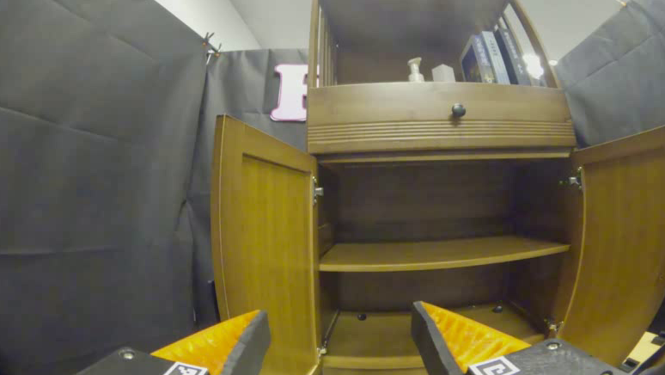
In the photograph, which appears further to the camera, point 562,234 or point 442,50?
point 442,50

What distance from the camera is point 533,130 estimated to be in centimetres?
47.1

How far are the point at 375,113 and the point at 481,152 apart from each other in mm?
244

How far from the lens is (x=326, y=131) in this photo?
0.560m

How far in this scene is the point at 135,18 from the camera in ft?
2.335

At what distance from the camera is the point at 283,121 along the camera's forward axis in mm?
1258

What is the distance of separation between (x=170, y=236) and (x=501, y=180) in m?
1.277

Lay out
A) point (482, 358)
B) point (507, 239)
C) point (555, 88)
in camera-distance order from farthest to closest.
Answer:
point (507, 239) > point (555, 88) > point (482, 358)

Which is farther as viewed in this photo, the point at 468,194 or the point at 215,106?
the point at 215,106

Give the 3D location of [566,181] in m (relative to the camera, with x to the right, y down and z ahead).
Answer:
(0.557, -0.005, 0.481)

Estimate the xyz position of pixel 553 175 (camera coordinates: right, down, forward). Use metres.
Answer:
(0.574, -0.024, 0.546)

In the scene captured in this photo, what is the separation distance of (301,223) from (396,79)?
2.421ft

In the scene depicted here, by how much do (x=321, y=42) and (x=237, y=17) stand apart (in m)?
2.259

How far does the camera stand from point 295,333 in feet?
1.451

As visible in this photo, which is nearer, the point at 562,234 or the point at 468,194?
the point at 562,234

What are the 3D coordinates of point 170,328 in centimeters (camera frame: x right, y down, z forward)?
(-66.0, 66.3, 84.4)

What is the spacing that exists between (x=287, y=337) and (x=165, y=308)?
30.93 inches

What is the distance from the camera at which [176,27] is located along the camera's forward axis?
3.248 ft

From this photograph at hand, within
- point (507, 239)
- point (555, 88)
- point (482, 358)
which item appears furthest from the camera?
point (507, 239)

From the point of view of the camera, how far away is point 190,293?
101.1cm

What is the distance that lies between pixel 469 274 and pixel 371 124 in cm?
70.5

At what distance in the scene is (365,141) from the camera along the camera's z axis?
54.1cm

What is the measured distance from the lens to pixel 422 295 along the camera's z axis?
2.779ft
